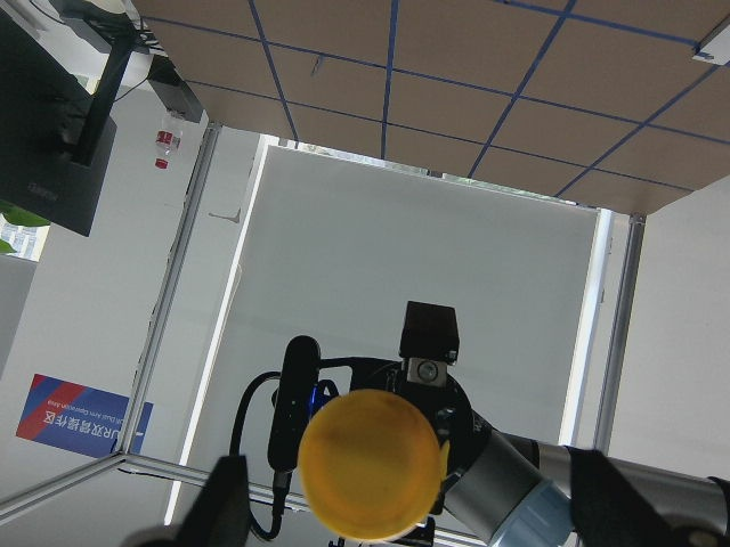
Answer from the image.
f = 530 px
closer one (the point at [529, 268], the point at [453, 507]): the point at [453, 507]
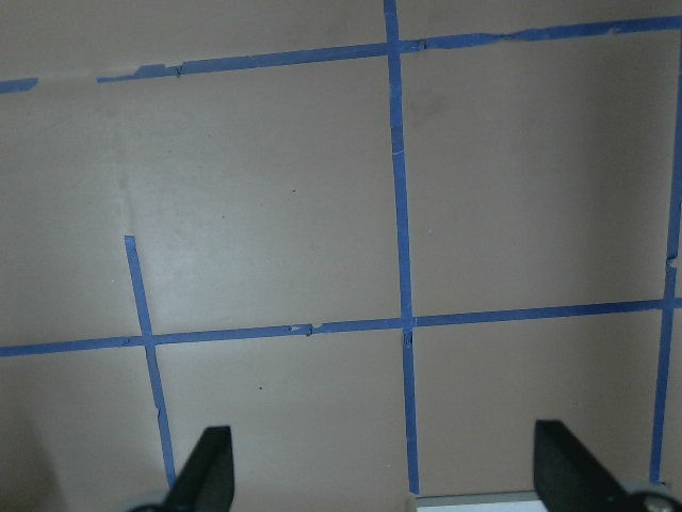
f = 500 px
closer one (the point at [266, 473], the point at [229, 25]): the point at [229, 25]
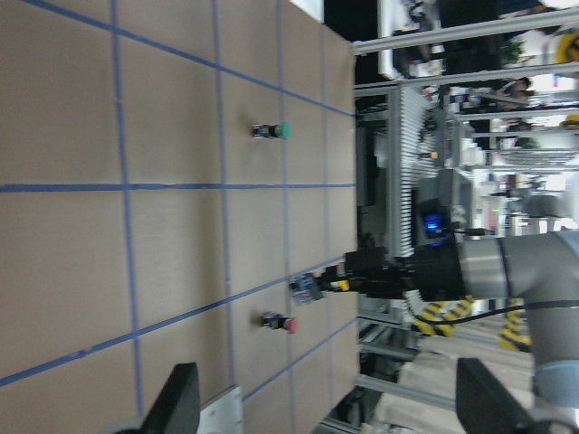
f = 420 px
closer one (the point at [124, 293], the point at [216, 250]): the point at [124, 293]
